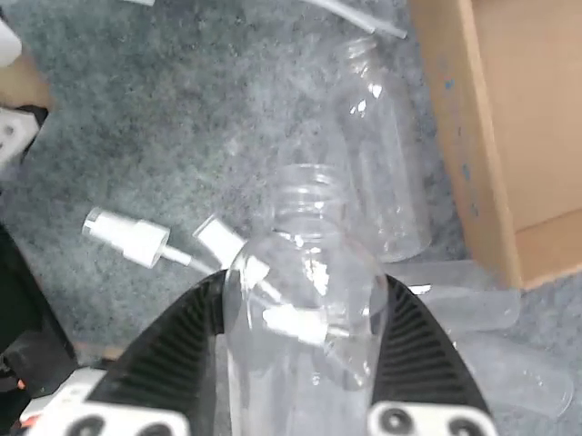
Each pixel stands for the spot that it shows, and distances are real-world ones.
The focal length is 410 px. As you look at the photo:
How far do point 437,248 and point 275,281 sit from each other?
0.167 m

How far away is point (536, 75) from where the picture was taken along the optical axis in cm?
23.7

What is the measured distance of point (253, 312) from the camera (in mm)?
125

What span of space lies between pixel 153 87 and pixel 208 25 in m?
0.044

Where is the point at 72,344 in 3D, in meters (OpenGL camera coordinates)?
(-0.137, -0.081, -0.263)

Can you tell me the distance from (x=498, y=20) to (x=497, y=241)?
0.122m

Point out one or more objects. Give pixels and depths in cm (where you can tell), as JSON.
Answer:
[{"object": "clear bottle", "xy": [309, 308]}, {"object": "cardboard box", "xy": [509, 118], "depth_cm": 24.3}]

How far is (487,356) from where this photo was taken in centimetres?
29.1

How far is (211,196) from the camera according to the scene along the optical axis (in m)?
0.240

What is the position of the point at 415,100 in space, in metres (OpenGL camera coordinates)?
(0.072, 0.066, -0.233)

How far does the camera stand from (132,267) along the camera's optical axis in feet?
0.820

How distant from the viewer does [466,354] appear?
0.948 ft

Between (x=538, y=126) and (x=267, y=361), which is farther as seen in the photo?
(x=538, y=126)

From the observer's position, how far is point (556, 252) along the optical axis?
22.5 centimetres

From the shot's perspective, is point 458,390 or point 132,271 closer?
point 458,390

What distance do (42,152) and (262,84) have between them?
12.6 centimetres

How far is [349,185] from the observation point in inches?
9.63
